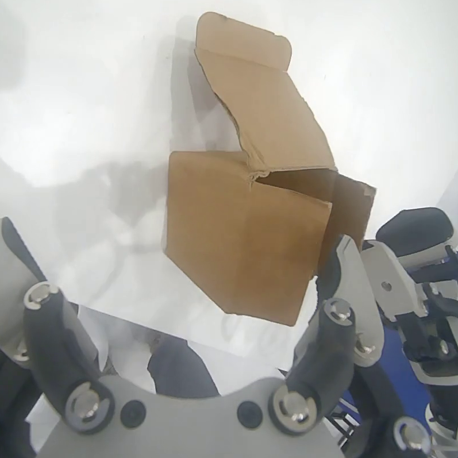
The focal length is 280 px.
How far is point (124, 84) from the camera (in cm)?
16.4
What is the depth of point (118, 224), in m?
0.194
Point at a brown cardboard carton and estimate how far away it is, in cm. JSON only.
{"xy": [255, 218], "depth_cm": 14.1}
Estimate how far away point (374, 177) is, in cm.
36.3
